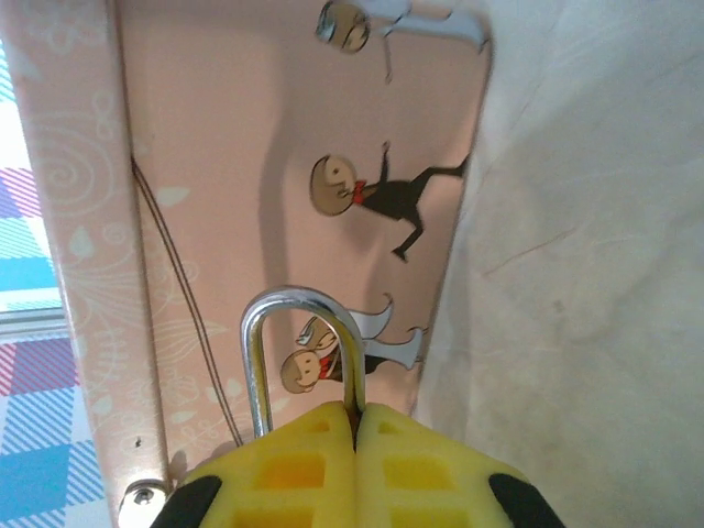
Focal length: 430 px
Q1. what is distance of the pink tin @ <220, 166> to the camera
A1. 79 mm

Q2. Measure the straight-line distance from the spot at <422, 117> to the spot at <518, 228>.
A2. 30 mm

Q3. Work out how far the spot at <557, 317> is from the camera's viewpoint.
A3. 79 mm

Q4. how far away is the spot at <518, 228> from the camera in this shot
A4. 87 mm

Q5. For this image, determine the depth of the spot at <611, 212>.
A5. 68 mm

